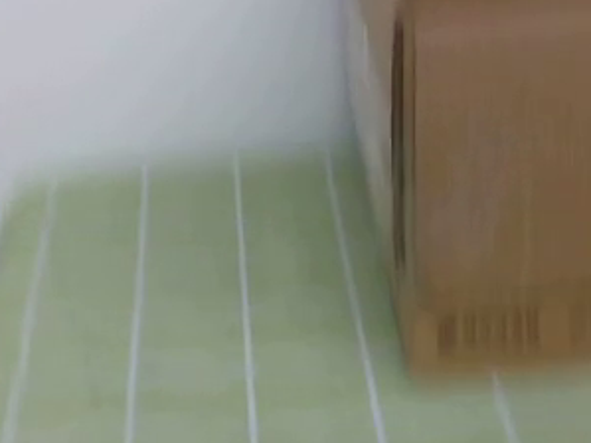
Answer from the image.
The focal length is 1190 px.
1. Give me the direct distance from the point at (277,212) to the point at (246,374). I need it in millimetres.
It comes to 137 mm.
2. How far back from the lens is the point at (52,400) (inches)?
The camera is 19.4 in from the point at (52,400).
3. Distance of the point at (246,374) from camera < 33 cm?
no
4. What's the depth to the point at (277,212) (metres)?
0.621 m or so.
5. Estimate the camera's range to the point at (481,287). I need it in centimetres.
The camera is 46.1 cm from the point at (481,287).
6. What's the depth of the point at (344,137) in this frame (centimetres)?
It's about 67.5 cm away.
